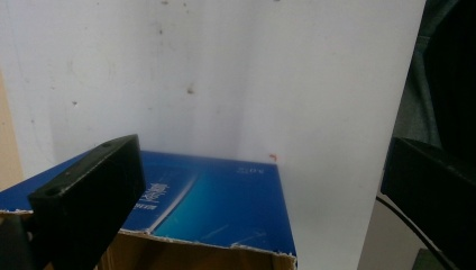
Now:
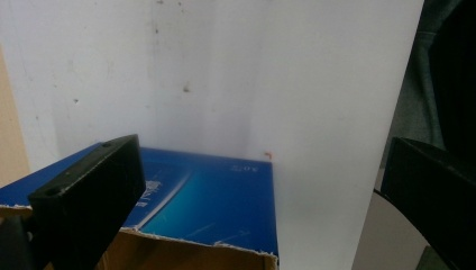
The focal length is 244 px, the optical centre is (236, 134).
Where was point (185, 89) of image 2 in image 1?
[189, 90]
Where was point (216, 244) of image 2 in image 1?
[232, 246]
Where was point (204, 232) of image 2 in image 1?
[219, 234]
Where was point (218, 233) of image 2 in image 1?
[233, 235]
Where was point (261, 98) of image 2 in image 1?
[266, 99]
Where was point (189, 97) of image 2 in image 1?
[193, 98]
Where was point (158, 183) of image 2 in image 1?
[165, 186]
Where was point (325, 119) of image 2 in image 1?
[330, 120]
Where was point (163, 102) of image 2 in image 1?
[166, 104]
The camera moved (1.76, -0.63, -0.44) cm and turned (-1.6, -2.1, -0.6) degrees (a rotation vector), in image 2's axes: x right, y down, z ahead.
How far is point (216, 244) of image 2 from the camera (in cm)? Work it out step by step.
Same point in image 1: (232, 246)
Lens distortion: small
Without the rotation = (232, 246) rotated by (1.6, 2.1, 0.6) degrees = (240, 238)
Parallax in x = 240 − 216 = 24 px
Pixels from centre = 240 − 236 = 4 px
Depth = (focal length × move right − pixels from centre × move ahead) / parallax = (244 × 1.76 − 4 × (-0.44)) / 24 = (429.44 − (-1.76)) / 24 = 431.2 / 24 = 18.0 cm
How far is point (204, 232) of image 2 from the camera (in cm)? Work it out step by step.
Same point in image 1: (219, 234)
Lens distortion: small
Without the rotation = (219, 234) rotated by (1.6, 2.1, 0.6) degrees = (227, 226)
Parallax in x = 227 − 204 = 23 px
Pixels from centre = 227 − 236 = -9 px
Depth = (focal length × move right − pixels from centre × move ahead) / parallax = (244 × 1.76 − (-9) × (-0.44)) / 23 = (429.44 − 3.96) / 23 = 425.48 / 23 = 18.5 cm
